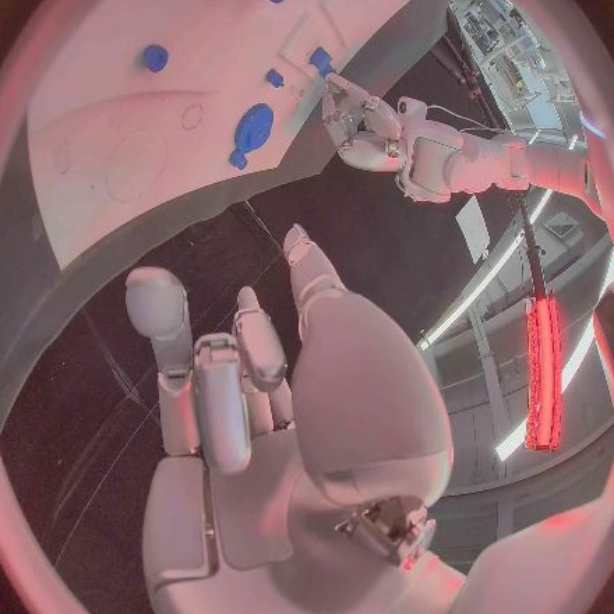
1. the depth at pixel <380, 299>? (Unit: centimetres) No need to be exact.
Maybe 103 centimetres.
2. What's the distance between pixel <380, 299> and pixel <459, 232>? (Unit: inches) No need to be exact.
Roughly 25 inches.
